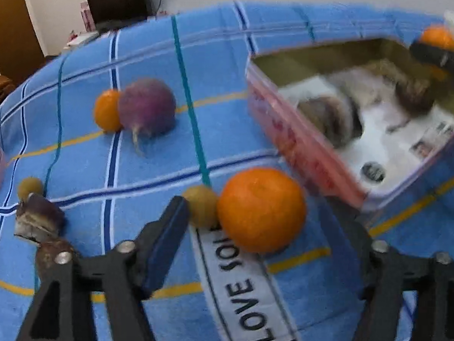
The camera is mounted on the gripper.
If a strip of tape covers one side edge of the picture far enough to hide the orange at pixel (262,209) but not the purple round fruit at pixel (147,106), which edge is it on: left or right?
Answer:
right
If the robot exchanged the positions of the orange at pixel (262,209) and the purple round fruit at pixel (147,106), would the purple round fruit at pixel (147,106) appear on the right or left of the orange at pixel (262,209)?
Answer:
right
From the viewpoint of someone looking back toward the camera, is the tin at pixel (298,139) on their right or left?
Answer:
left
Would it be accurate to say the orange at pixel (262,209) is farther from the camera than the purple round fruit at pixel (147,106)?
Answer:
no
